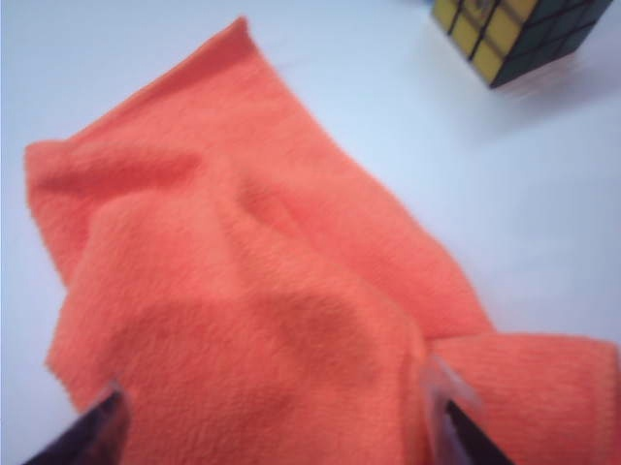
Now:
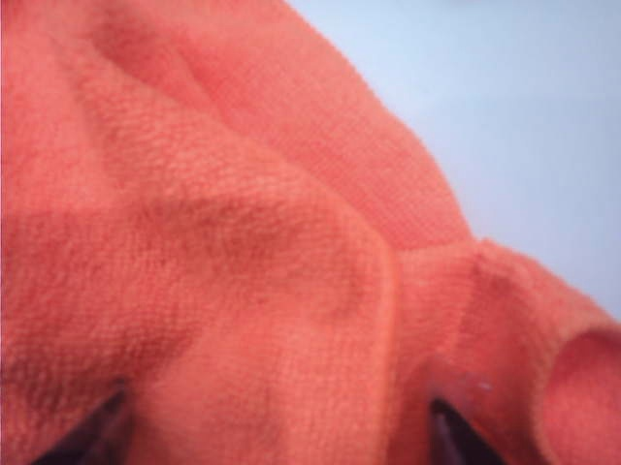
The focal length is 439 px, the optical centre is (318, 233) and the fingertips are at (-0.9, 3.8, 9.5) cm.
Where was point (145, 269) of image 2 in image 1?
[257, 342]
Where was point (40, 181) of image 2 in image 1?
[195, 285]
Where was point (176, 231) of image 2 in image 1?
[278, 314]
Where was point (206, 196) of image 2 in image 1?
[296, 289]
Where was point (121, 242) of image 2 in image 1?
[244, 324]
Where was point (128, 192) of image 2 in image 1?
[250, 290]
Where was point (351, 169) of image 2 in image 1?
[398, 272]
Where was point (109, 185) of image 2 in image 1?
[239, 286]
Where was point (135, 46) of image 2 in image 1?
[260, 202]
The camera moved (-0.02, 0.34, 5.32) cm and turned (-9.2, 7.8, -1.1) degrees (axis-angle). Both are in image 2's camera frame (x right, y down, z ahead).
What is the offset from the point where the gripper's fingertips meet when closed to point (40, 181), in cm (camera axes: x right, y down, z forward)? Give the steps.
In image 1: (195, 285)
Lens distortion: small
Corrected for the turn = (195, 285) rotated by (9.2, -7.8, 1.1) degrees = (128, 212)
Disparity in x = 128 - 40 = 88 px
Pixels from centre = 128 - 318 = -190 px
Depth = (focal length · move right - pixels from centre · move ahead) / disparity = (439 · (-0.02) - (-190) · 5.32) / 88 = (-8.78 - (-1010.8)) / 88 = 1002.02 / 88 = 11.4 cm
Right of the camera = (x - centre x) · depth / focal length = (40 - 318) · 11.4 / 439 = -7.2 cm
Down from the camera = (y - centre y) · depth / focal length = (181 - 233) · 11.4 / 439 = -1.4 cm
Offset = (right, down, depth) - fingertips = (-7.2, -1.4, 11.4) - (-0.9, 3.8, 9.5) = (-6.3, -5.2, 1.9) cm
Between the fingers? no
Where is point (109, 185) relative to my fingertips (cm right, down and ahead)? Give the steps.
In image 1: (239, 286)
Lens distortion: small
Corrected for the turn = (239, 286) rotated by (9.2, -7.8, 1.1) degrees = (176, 214)
Disparity in x = 176 - 109 = 67 px
Pixels from centre = 176 - 318 = -142 px
Depth = (focal length · move right - pixels from centre · move ahead) / disparity = (439 · (-0.02) - (-142) · 5.32) / 67 = (-8.78 - (-755.44)) / 67 = 746.66 / 67 = 11.1 cm
Right of the camera = (x - centre x) · depth / focal length = (109 - 318) · 11.1 / 439 = -5.3 cm
Down from the camera = (y - centre y) · depth / focal length = (185 - 233) · 11.1 / 439 = -1.2 cm
Offset = (right, down, depth) - fingertips = (-5.3, -1.2, 11.1) - (-0.9, 3.8, 9.5) = (-4.4, -5.0, 1.6) cm
Between the fingers? no
